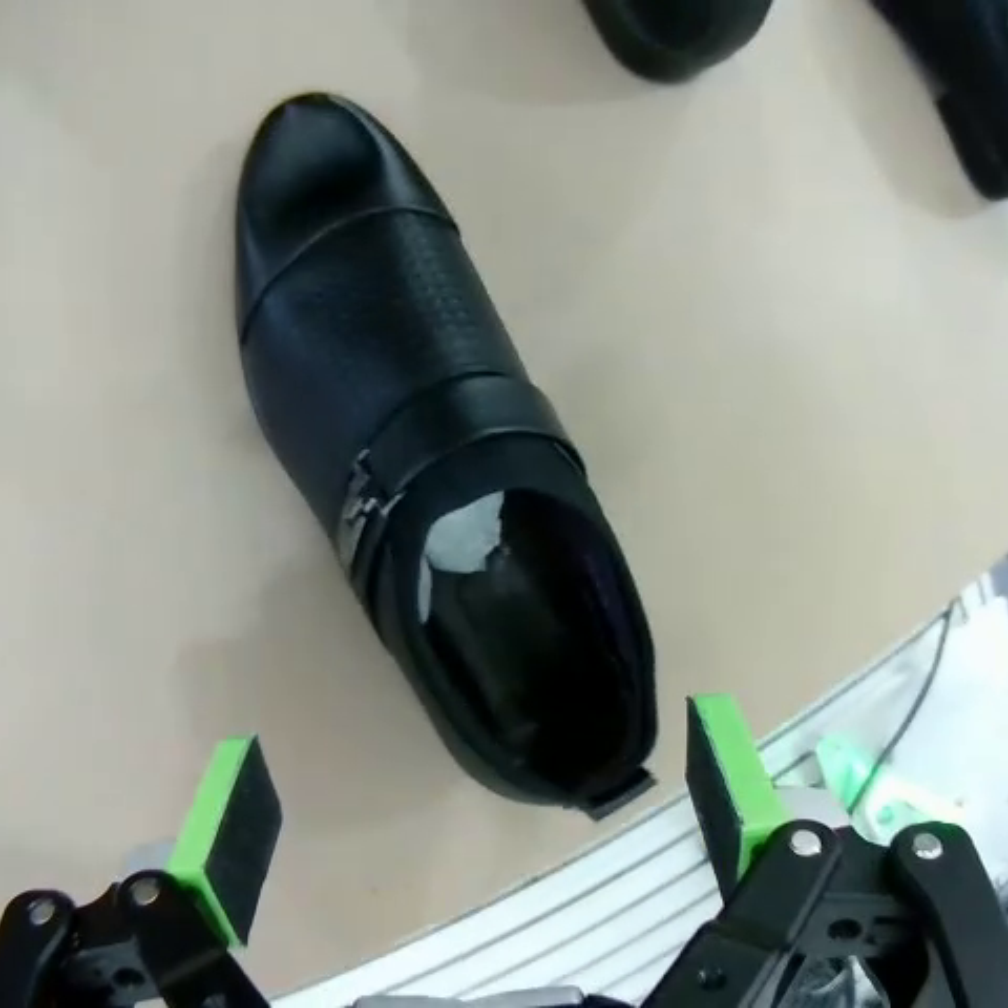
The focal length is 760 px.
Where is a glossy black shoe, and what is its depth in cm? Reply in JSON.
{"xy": [431, 460], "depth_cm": 21.4}
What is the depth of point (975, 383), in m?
0.378
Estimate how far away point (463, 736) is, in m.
0.224
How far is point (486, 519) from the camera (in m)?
0.219
